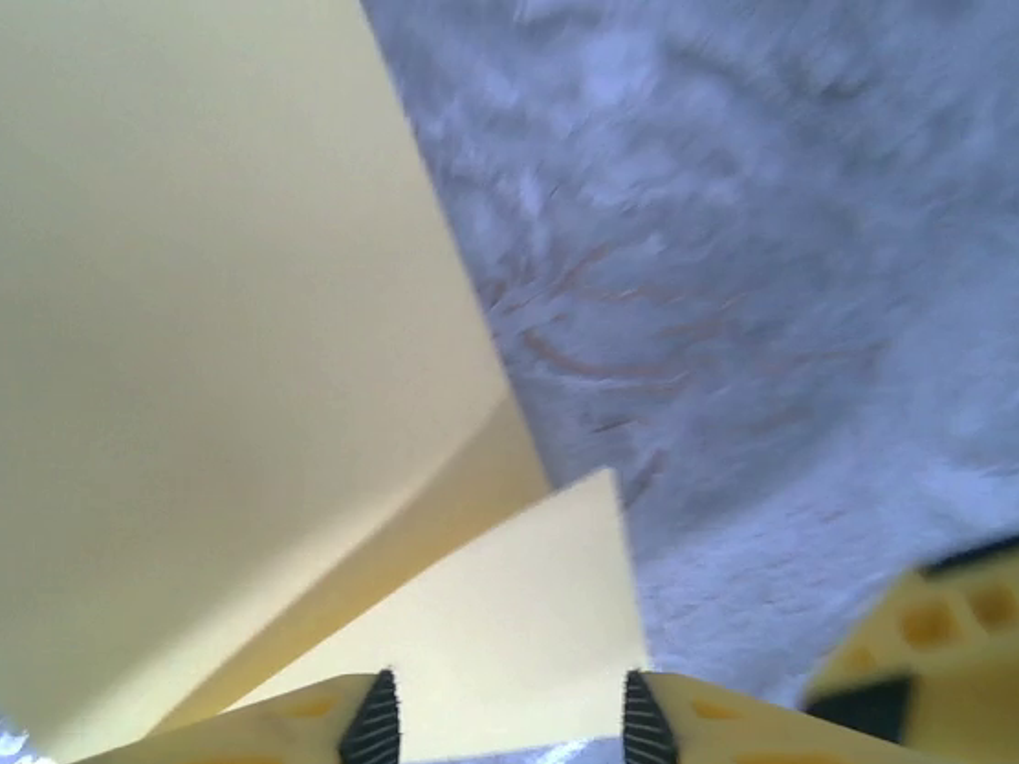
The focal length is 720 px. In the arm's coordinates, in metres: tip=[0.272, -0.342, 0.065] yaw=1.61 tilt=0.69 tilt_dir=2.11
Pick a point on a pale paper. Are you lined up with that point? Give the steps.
Pale paper: at (200, 356)
Spot straight below the gripper: (352, 601)
Gap right in the image: about -0.025 m
Gap up in the image: about 0.046 m
Image right, in the arm's axes = (cos(yaw), sin(yaw)) = (cos(1.61), sin(1.61)) = (-0.039, 0.999)
Image up, in the arm's axes = (-sin(yaw), cos(yaw)) = (-0.999, -0.039)
Move = gap right * image right + gap up * image up = -0.025 * (-0.039, 0.999) + 0.046 * (-0.999, -0.039) = (-0.045, -0.027) m
Goal = tip + move = (0.272, -0.342) + (-0.045, -0.027) = (0.227, -0.369) m
Distance to move = sqrt((-0.045)^2 + (-0.027)^2) = 0.052 m
Lined up (within 0.02 m)? 0.052 >= 0.02, so no
